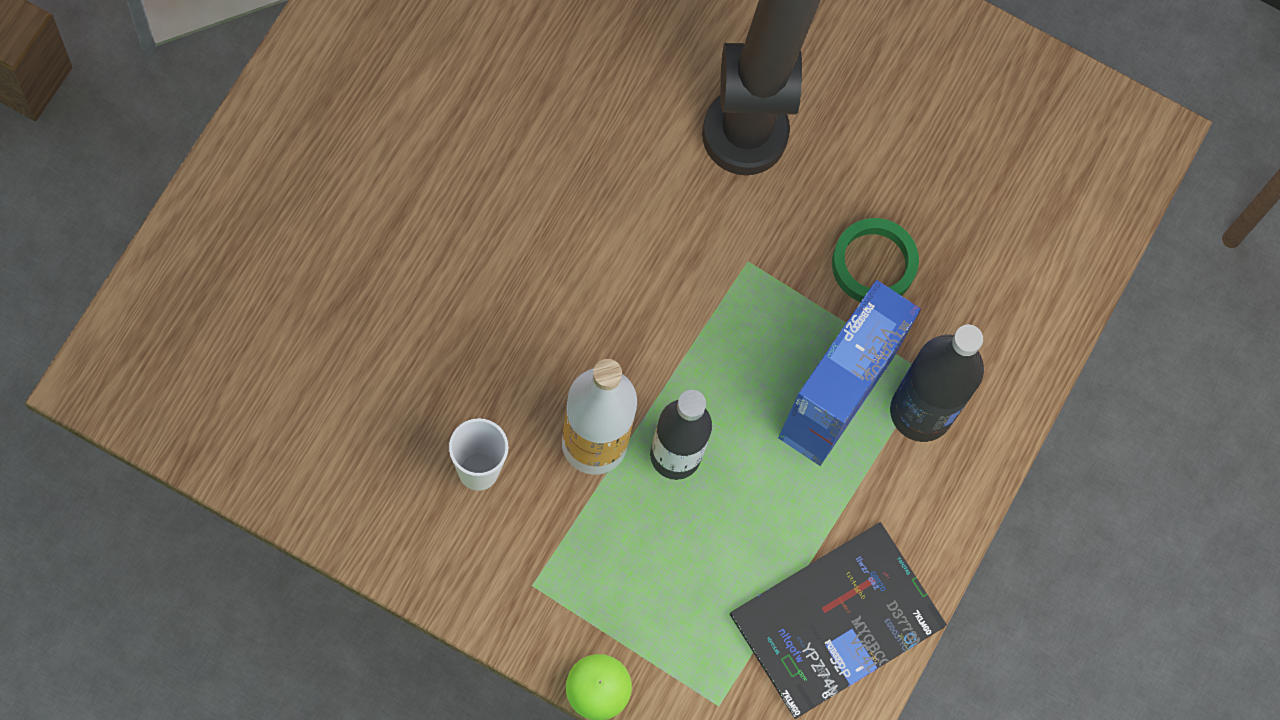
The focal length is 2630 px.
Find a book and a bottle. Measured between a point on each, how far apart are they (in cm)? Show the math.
Book: pixel (837, 620), depth ~ 298.9 cm
Bottle: pixel (599, 418), depth ~ 283.3 cm
Difference in the image plane ~ 35.6 cm
Depth difference = 298.9 - 283.3 = 15.6 cm
Distance = sqrt(difference in the image plane**2 + depth difference**2) = sqrt(35.6**2 + 15.6**2) = 38.9 cm
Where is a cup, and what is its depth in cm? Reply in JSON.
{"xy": [478, 452], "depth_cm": 302.4}
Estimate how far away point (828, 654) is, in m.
2.98
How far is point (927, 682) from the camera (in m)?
3.70
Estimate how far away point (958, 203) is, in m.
3.15
